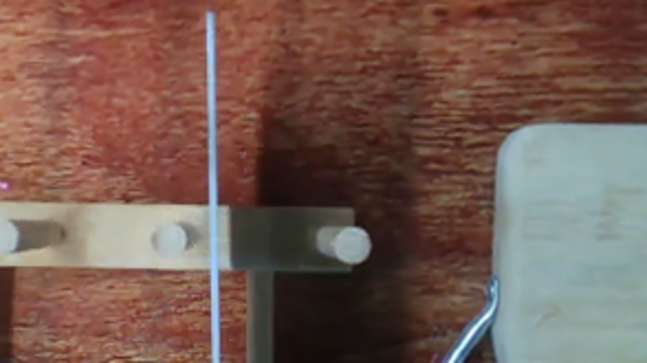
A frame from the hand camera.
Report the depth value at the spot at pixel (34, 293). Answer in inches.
I'd estimate 13.0 in.
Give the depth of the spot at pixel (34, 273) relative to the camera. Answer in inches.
Estimated at 13.0 in.
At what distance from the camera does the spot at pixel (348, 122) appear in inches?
Maybe 13.7 in.
